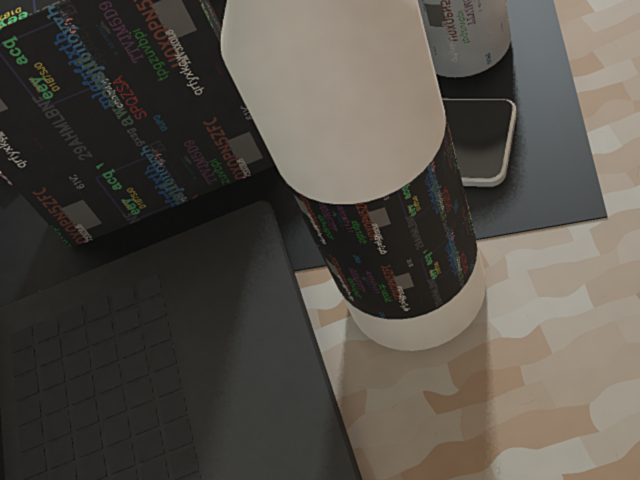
please estimate depth for point column 340, row 249
Round it. About 48 cm
does point column 308, row 393 sit closer to the lens than point column 14, row 334 does
True or false? True
camera to point column 306, row 242 distance pls
Round it. About 63 cm
Estimate the camera's range to point column 102, row 120. Round it. About 60 cm
What's the camera's distance to point column 412, row 235? Round it. About 46 cm
